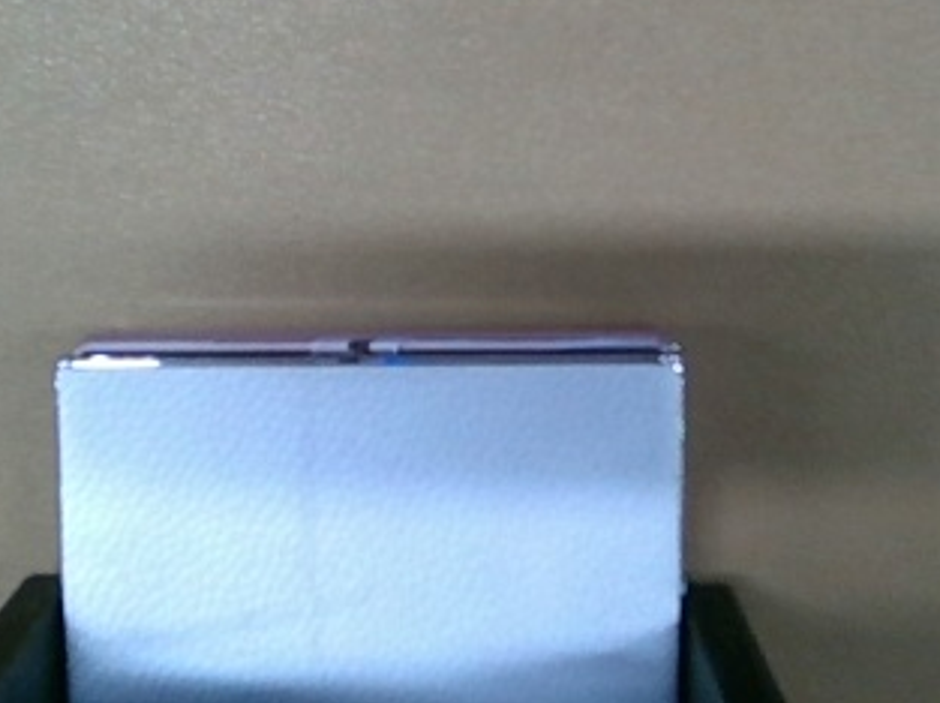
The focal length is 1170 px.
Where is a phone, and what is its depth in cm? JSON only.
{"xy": [370, 572], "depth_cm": 13.4}
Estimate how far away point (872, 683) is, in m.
0.147
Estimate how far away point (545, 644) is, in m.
0.135
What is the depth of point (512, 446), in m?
0.134
